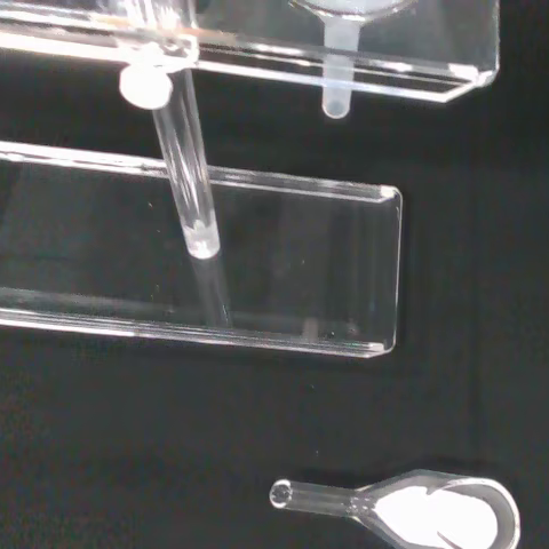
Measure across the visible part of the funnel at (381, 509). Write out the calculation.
Physical size ≈ 10.1 cm
Edges: (284, 509), (517, 509)
Apparent size = 517 − 284 = 233 px
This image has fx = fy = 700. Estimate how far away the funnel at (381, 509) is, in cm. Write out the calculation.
Distance from the camera = focal length × physical size ÷ apparent size = 700 × 10.1 ÷ 233 = 30.3 cm
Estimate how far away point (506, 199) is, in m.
0.392
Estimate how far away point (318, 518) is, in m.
0.305
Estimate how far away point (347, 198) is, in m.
0.379
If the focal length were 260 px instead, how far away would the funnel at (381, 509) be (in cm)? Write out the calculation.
Distance from the camera = focal length × physical size ÷ apparent size = 260 × 10.1 ÷ 233 = 11.3 cm
